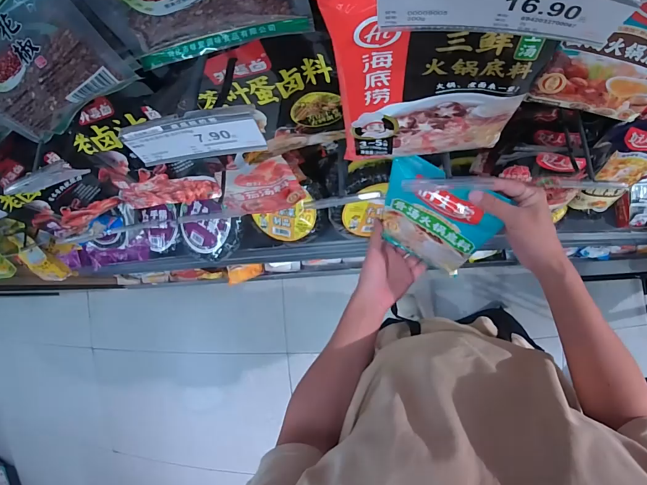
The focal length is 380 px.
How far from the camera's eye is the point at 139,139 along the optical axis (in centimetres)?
22.9

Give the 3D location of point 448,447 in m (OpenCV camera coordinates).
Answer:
(0.089, 0.158, 0.250)

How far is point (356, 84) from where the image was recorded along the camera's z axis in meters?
0.237

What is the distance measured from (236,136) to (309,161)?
0.562 m

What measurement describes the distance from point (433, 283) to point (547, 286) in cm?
107.1

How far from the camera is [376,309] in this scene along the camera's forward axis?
56.7cm

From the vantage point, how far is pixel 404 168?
1.502 ft

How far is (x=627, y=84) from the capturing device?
264mm

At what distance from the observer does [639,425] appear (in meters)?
0.260

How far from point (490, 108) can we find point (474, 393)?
26.6 cm

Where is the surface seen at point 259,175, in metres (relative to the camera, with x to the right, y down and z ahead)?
(-0.113, -0.114, 0.642)

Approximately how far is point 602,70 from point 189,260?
0.969m

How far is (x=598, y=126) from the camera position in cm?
42.5

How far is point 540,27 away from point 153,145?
9.26 inches

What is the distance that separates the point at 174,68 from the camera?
0.301 metres

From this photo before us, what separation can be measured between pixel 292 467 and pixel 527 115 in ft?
1.770

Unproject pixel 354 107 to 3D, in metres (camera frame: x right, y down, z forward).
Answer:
(0.019, -0.098, 0.263)

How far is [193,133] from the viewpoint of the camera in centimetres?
22.7
